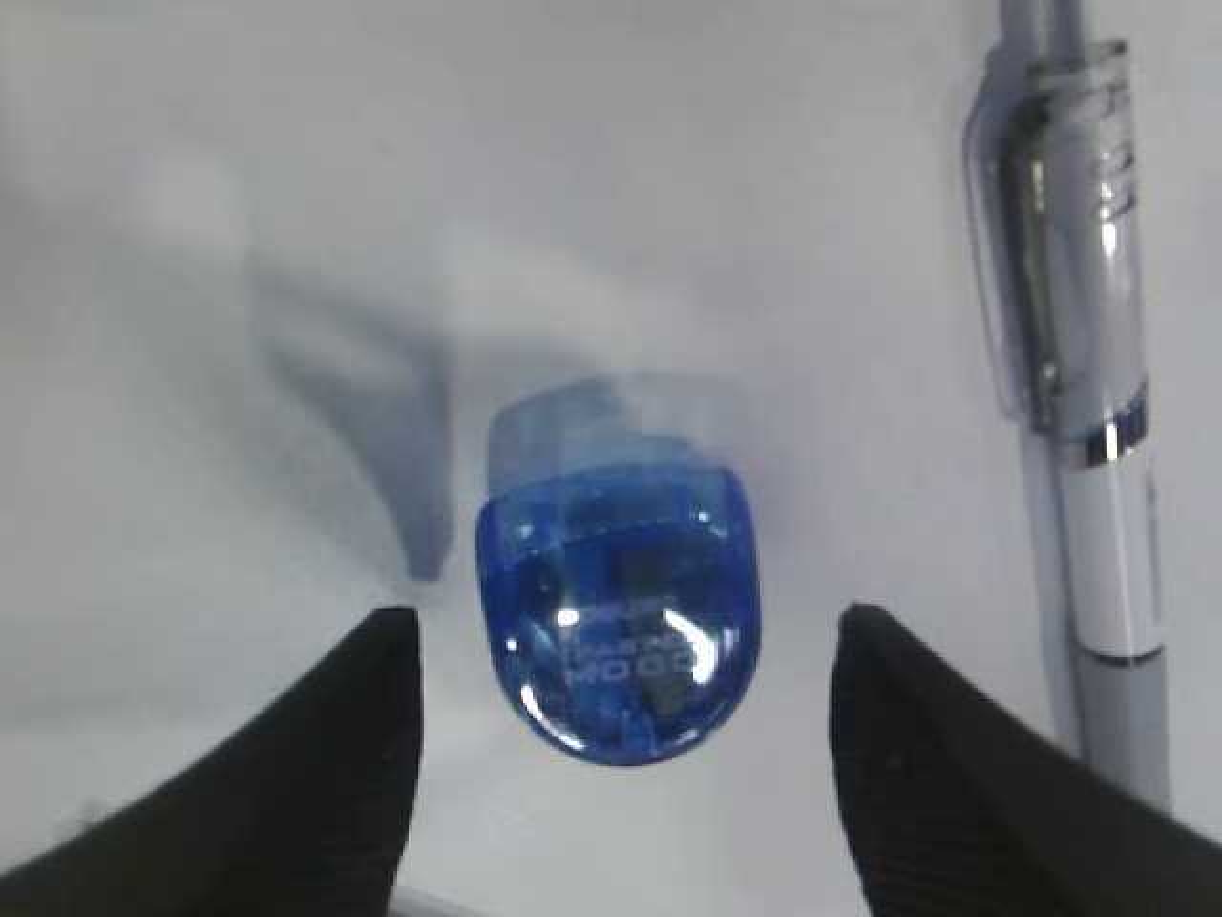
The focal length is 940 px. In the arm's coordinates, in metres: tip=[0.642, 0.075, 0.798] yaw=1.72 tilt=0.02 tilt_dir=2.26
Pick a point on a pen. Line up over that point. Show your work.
Pen: at (1066, 170)
Going straight down, the gripper lands at: (628, 669)
Error right in the picture ≈ 0.051 m
Error up in the picture ≈ 0.062 m
Picture right, in the arm's axes = (cos(yaw), sin(yaw)) = (cos(1.72), sin(1.72)) = (-0.149, 0.989)
Picture up, in the arm's axes = (-sin(yaw), cos(yaw)) = (-0.989, -0.149)
Move = error right × picture right + error up × picture up = 0.051 × (-0.149, 0.989) + 0.062 × (-0.989, -0.149) = (-0.069, 0.041) m
Target = tip + move = (0.642, 0.075) + (-0.069, 0.041) = (0.573, 0.116) m
Length of the move = √((-0.069)² + 0.041²) = 0.080 m
Lined up before moving (within 0.02 m)? 0.080 ≥ 0.02, so no
